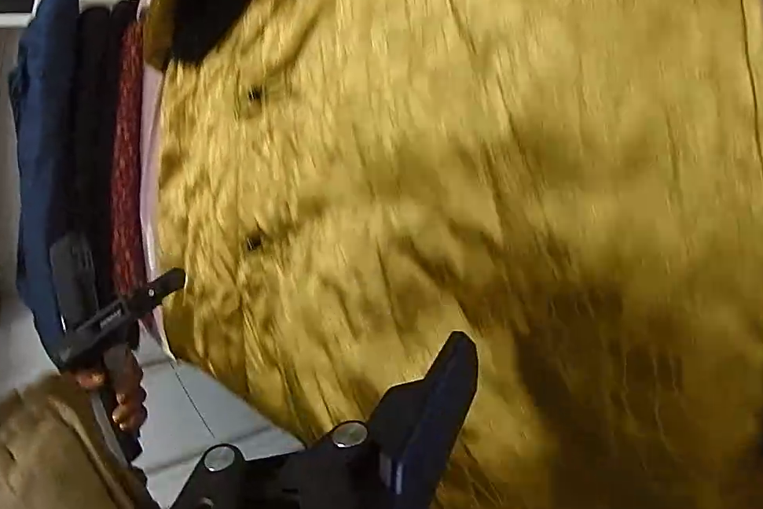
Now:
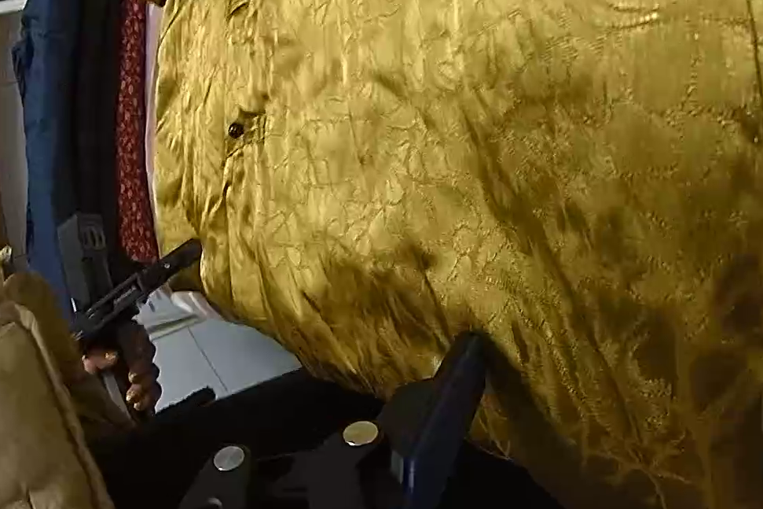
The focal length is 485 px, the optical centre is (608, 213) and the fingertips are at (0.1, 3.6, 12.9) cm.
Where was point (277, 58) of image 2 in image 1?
[299, 191]
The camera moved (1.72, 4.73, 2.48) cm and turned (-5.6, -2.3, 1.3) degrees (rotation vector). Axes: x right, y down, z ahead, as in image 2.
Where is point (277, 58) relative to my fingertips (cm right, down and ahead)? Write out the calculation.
Same point in image 1: (299, 191)
Lens distortion: too large to triangulate
Estimated depth ≈ 17.1 cm
Right of the camera ≈ -14.7 cm
Down from the camera ≈ -6.9 cm
Offset = (right, down, depth) − fingertips = (-14.7, -6.9, 17.1) − (0.1, 3.6, 12.9) = (-14.8, -10.5, 4.2) cm
Between the fingers? no
